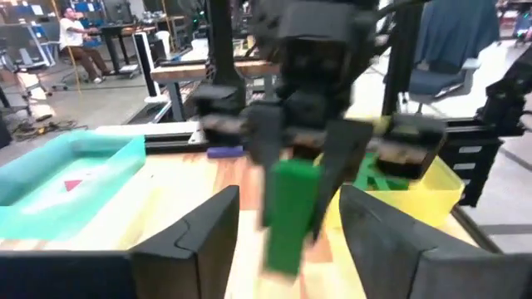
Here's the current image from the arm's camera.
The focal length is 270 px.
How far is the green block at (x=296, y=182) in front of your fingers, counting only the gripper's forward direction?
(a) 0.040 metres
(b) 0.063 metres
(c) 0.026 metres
c
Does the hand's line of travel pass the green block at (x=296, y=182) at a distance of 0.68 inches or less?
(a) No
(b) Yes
b
